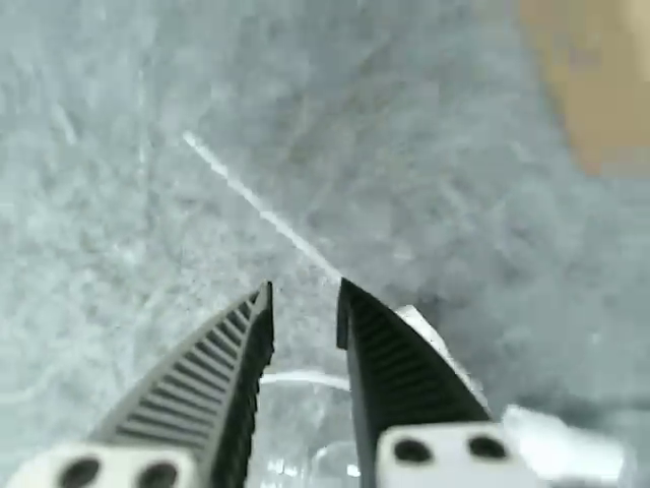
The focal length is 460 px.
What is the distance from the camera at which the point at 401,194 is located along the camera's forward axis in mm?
157

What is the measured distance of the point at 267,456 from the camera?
0.587 ft

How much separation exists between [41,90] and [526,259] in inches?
7.02

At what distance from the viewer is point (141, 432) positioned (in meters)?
0.080

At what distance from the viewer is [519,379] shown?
0.167m

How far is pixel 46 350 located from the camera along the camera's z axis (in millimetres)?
179

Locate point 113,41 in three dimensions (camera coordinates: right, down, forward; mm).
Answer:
(-71, -70, 155)

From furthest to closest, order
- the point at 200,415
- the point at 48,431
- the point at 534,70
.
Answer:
1. the point at 48,431
2. the point at 534,70
3. the point at 200,415

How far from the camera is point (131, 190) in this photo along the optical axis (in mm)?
163

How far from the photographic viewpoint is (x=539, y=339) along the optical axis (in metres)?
0.164

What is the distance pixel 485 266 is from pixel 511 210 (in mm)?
21

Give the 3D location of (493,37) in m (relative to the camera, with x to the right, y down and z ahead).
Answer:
(0.053, -0.067, 0.145)

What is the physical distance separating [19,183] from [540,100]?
0.182 meters

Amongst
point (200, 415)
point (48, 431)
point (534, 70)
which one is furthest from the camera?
point (48, 431)

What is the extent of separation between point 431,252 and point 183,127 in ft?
0.315

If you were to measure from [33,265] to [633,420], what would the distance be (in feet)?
0.753

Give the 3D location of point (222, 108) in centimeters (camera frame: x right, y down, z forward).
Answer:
(-3.4, -4.8, 15.5)

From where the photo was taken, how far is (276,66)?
0.497ft

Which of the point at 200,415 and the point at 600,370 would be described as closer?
the point at 200,415

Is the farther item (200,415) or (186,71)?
(186,71)

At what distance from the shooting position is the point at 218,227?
164mm

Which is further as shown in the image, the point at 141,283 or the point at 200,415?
the point at 141,283

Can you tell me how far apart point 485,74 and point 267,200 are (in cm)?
8.3
